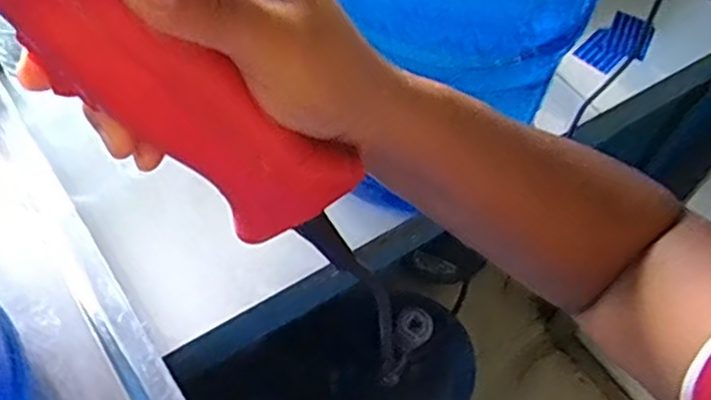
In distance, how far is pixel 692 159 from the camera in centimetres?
113.2

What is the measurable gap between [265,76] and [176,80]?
0.03m

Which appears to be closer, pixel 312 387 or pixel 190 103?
pixel 190 103

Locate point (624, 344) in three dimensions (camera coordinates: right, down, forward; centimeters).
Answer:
(13.9, 7.5, 35.8)

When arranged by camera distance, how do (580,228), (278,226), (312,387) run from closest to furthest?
(278,226)
(580,228)
(312,387)

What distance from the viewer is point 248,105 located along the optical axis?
23.8 cm

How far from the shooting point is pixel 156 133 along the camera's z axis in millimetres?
235

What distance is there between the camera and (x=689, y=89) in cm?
96.9

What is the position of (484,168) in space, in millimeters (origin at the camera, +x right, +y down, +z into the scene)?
(60, -15, 322)

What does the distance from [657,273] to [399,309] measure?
71.9 centimetres

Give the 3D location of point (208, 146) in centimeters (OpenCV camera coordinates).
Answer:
(-5.2, -1.9, 24.1)

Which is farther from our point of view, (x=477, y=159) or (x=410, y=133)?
(x=477, y=159)

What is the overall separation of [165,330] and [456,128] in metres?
0.43

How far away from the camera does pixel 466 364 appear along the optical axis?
1099mm

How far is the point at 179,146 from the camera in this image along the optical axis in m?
0.24

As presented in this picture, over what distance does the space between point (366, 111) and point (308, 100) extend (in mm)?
26

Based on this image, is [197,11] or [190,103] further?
[190,103]

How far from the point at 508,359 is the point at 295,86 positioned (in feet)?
3.99

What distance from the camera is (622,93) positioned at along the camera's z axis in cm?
100.8

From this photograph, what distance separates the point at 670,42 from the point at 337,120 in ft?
2.97

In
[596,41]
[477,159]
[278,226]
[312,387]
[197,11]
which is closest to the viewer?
[197,11]

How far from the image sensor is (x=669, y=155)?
3.730 feet

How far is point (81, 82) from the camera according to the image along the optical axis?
0.22 meters
